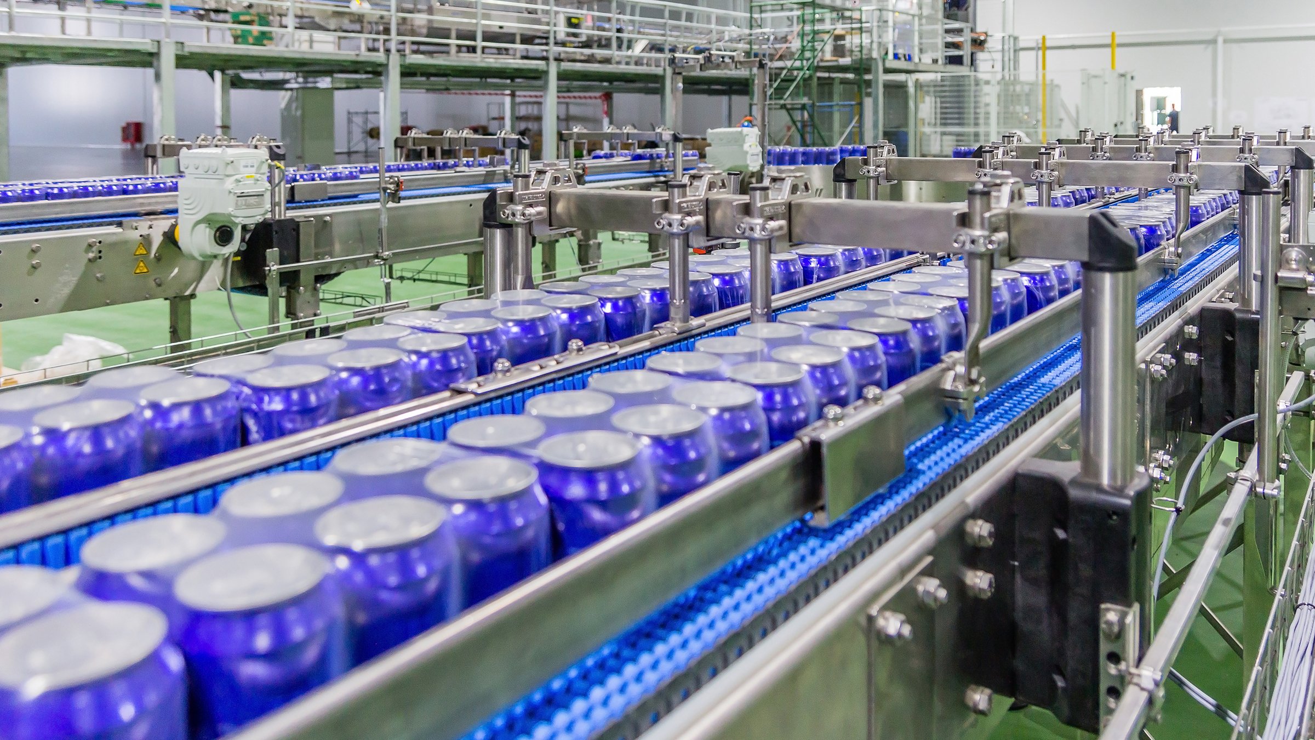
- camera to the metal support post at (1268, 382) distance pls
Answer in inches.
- 59.6 in.
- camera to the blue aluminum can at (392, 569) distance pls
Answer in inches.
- 32.5 in.
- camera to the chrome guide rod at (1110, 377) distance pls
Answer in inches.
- 42.4 in.
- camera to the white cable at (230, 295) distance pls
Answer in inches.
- 93.1 in.
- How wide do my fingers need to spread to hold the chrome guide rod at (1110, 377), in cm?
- 3.9 cm.
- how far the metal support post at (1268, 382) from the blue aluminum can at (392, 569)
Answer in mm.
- 1047 mm.
